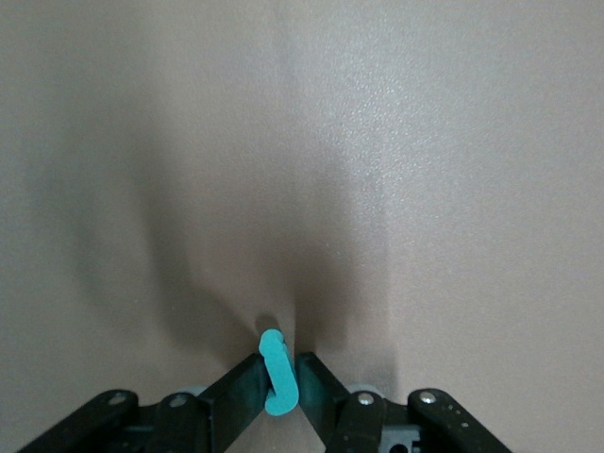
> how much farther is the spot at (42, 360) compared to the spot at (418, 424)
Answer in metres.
0.049
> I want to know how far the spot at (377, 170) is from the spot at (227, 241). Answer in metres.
0.064
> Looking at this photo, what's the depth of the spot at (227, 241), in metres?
0.144
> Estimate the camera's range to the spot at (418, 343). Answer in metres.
0.150
